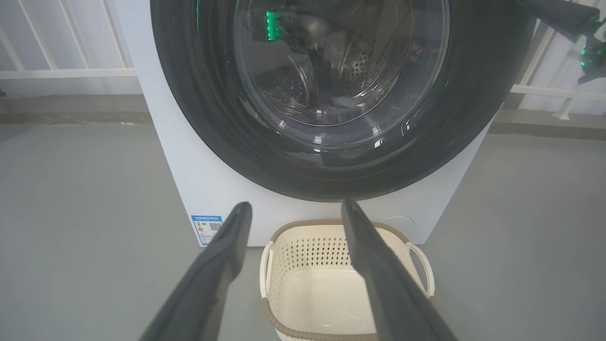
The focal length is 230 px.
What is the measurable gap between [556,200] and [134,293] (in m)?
1.287

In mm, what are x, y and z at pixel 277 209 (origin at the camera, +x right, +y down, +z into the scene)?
(-55, 91, 498)

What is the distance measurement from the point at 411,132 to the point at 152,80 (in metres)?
0.413

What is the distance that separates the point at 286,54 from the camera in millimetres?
345

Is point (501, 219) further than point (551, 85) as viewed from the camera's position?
No

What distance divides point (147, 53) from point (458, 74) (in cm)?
44.5

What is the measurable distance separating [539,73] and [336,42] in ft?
4.886

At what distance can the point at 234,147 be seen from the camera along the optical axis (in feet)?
1.228

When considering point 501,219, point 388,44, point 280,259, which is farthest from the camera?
point 501,219

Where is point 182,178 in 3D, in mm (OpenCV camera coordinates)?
(-231, 22, 443)

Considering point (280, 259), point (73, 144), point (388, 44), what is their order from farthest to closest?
point (73, 144)
point (280, 259)
point (388, 44)

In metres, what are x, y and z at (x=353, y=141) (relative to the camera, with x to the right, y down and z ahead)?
(0.091, -0.045, 0.415)

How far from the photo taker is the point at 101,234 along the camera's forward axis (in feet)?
1.983

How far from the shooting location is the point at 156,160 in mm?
892

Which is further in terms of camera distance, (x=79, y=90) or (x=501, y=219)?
(x=79, y=90)

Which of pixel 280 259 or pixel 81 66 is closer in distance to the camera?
pixel 280 259

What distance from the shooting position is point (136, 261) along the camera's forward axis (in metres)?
0.545

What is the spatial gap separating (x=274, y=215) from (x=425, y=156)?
32.2cm

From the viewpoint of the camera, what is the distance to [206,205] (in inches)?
19.18

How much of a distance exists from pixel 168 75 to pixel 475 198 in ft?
3.034

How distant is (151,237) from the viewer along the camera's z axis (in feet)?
1.976

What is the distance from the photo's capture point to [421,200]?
500 mm

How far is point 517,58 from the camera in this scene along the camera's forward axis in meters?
0.296
